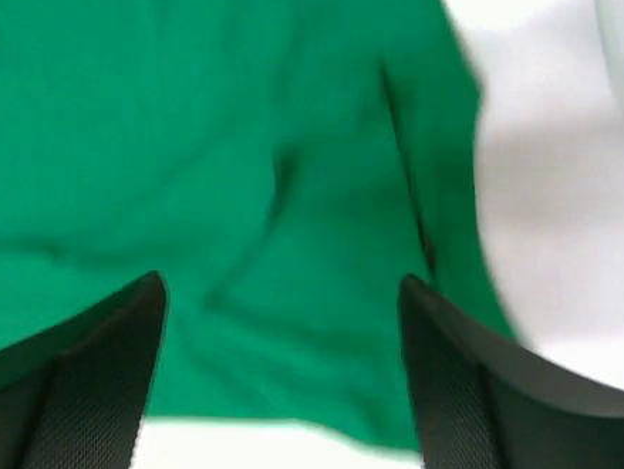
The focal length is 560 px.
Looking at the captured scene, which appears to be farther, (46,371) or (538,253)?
(538,253)

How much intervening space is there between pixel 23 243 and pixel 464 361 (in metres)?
0.28

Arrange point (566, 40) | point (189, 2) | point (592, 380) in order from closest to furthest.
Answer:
point (592, 380)
point (566, 40)
point (189, 2)

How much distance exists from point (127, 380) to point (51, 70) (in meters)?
0.19

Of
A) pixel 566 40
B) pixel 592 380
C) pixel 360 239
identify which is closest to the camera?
pixel 592 380

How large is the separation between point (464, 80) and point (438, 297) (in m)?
0.11

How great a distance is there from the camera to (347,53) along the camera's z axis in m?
0.21

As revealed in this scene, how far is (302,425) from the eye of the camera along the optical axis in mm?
317

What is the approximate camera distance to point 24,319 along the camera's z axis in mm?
330

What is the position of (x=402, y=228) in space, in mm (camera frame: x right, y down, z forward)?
(40, -3, 244)

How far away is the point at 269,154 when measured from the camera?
0.798ft

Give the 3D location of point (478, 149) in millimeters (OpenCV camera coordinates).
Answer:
(66, -34, 220)

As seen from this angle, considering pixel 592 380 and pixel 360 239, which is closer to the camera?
pixel 592 380

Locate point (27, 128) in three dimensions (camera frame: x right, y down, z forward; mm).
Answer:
(-138, -52, 266)

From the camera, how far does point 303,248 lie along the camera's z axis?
26.1cm

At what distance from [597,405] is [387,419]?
0.24m

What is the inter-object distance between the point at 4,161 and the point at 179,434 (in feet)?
0.63

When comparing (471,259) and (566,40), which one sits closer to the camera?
(566,40)

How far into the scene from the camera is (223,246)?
0.27 m

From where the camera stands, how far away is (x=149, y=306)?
133 millimetres

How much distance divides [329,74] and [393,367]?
0.479 ft

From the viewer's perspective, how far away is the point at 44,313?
1.056 feet

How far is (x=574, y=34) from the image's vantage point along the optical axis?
0.629ft
